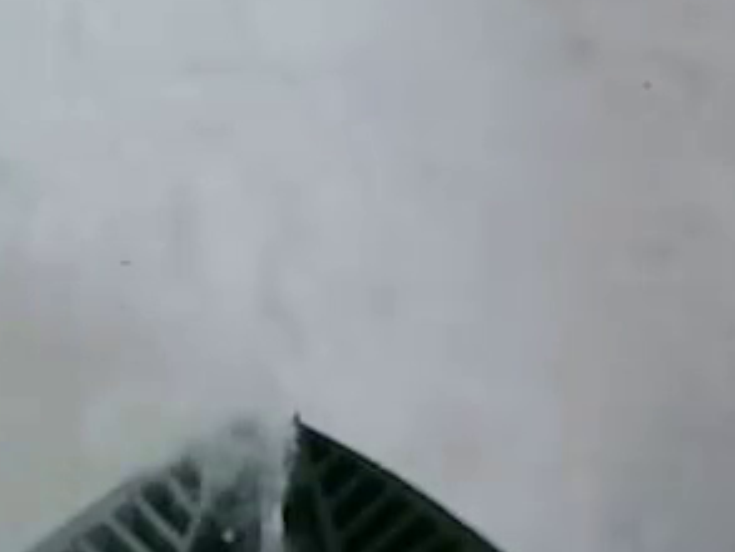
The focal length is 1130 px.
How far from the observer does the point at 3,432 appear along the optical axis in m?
0.182

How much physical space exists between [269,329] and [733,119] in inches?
3.02

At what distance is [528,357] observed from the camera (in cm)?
17.0

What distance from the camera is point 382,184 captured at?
0.582ft

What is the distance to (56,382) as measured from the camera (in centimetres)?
18.2

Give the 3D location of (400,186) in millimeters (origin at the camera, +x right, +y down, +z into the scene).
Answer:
(5, -14, 177)

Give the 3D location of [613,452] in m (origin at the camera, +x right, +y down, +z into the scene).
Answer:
(0.035, 0.025, 0.166)

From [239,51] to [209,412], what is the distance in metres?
0.059

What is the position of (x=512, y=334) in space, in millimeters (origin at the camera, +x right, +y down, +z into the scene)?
(22, 9, 170)

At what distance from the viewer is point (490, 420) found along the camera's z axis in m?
0.169

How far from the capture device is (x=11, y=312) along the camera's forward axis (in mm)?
185

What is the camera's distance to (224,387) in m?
0.177

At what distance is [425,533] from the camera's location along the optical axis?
4.45 inches

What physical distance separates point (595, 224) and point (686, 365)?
0.024m

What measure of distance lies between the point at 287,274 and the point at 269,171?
17 millimetres

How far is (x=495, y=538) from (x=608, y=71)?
2.83 inches

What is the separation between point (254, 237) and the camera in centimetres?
18.0
